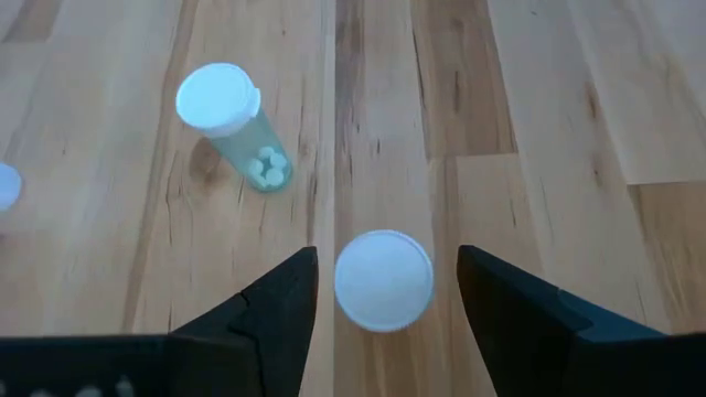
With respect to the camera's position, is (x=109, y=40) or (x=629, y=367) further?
(x=109, y=40)

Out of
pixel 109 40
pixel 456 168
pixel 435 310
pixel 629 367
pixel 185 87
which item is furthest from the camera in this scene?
pixel 109 40

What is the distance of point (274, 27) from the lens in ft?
0.683

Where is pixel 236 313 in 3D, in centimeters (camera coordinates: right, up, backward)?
(-2.2, -2.1, -6.5)

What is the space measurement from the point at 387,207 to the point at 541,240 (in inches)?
2.66

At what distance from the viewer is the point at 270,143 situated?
146 mm

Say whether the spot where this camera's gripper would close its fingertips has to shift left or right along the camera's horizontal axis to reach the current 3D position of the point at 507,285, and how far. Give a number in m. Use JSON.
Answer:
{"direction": "right", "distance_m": 0.022}

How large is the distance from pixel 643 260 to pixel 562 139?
0.062 m

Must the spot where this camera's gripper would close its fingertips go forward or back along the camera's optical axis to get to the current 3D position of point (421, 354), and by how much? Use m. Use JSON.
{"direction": "forward", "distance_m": 0.032}

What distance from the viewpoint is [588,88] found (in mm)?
178

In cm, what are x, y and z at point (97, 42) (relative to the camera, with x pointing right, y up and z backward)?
(-15.9, 9.5, -21.4)

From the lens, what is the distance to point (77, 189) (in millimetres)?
179

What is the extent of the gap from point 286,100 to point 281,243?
77 mm

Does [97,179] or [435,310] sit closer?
[435,310]

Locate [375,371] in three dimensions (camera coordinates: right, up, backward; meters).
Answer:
(0.006, -0.068, -0.140)

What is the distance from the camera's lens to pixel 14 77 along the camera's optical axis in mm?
209

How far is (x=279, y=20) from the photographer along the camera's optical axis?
210mm

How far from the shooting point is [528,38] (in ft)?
0.630

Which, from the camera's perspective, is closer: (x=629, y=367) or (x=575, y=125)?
(x=629, y=367)

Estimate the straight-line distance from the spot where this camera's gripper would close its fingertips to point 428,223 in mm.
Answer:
55

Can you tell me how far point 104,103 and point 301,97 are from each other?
0.367ft

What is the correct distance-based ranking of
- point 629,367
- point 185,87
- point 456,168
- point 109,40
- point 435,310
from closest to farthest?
point 629,367
point 185,87
point 435,310
point 456,168
point 109,40

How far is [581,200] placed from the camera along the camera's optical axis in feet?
0.520

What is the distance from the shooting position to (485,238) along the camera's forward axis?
15.5 cm

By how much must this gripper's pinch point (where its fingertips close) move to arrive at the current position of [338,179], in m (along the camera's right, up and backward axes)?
(-0.021, 0.028, -0.061)

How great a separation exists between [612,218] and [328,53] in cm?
16.2

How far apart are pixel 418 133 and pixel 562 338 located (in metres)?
0.128
